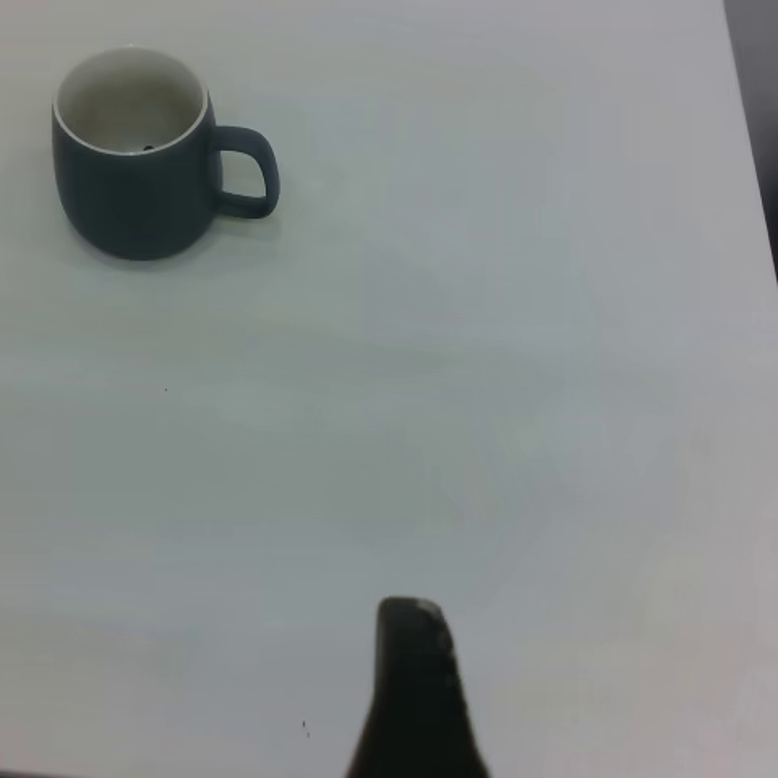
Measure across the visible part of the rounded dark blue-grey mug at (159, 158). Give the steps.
Actual size ≈ 11.4 cm
Edges: (114, 49), (194, 242)
Size in the image = √((194 - 114)² + (242 - 49)²) = 209 px
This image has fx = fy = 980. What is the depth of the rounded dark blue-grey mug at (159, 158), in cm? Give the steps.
Depth = focal length · actual size / size in the image = 980 · 11.4 / 209 = 53.5 cm
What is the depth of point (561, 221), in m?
0.578
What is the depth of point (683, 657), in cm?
46.0
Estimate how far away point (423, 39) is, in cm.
64.6
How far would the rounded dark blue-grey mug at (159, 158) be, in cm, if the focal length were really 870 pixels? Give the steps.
Depth = focal length · actual size / size in the image = 870 · 11.4 / 209 = 47.5 cm
